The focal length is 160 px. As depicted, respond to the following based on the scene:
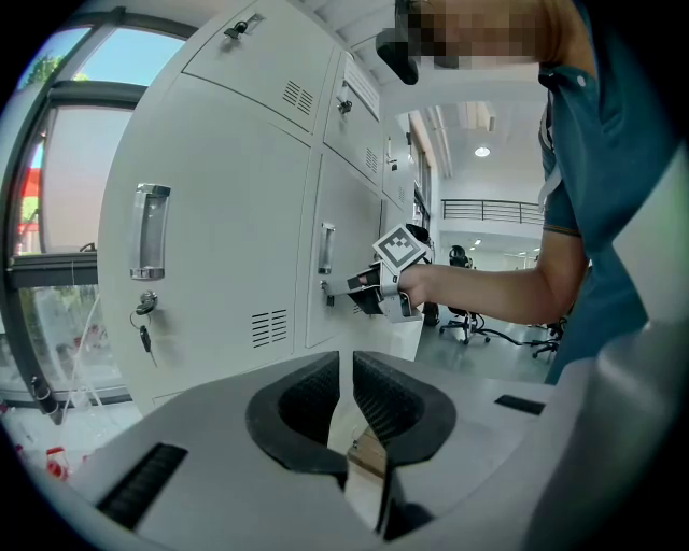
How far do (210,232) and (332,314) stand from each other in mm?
303

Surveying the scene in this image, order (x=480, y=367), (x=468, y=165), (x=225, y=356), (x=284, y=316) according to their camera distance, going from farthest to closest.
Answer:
1. (x=468, y=165)
2. (x=480, y=367)
3. (x=284, y=316)
4. (x=225, y=356)

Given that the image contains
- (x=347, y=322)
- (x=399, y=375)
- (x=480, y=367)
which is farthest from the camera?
(x=480, y=367)

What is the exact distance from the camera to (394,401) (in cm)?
6.5

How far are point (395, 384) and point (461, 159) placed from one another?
253.45 inches

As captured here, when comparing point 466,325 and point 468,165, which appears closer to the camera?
point 466,325

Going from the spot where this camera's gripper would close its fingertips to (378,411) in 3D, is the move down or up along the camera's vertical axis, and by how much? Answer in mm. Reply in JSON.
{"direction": "down", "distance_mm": 24}

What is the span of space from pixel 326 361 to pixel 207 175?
9.87 inches

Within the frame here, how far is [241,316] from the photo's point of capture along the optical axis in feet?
0.719

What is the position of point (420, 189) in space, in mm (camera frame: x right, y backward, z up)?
(1849, -3476, 2039)

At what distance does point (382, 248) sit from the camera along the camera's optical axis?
258 millimetres

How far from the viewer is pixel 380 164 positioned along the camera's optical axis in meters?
0.505

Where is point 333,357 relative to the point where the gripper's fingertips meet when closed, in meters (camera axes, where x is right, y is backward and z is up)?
(-0.015, 0.012, -0.001)

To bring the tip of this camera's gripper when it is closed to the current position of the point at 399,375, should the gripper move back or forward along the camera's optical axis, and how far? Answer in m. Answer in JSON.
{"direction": "back", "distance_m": 0.039}

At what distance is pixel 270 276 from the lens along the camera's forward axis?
0.833 feet

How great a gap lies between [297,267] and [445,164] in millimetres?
6045

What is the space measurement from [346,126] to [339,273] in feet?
1.286

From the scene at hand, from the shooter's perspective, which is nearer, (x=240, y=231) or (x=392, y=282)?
(x=240, y=231)

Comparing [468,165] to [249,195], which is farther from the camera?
[468,165]

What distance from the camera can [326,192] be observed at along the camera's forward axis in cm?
32.6

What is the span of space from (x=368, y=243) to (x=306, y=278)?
253 mm

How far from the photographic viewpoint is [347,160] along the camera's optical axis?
1.200ft

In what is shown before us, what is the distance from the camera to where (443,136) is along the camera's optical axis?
3116 millimetres

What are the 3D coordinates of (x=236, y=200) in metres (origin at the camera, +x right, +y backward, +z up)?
(-0.150, -0.191, 0.102)

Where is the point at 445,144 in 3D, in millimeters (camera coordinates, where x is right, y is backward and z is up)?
(2793, -3355, 3579)

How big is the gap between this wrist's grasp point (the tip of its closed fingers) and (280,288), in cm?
20.3

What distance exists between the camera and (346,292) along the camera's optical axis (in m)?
0.307
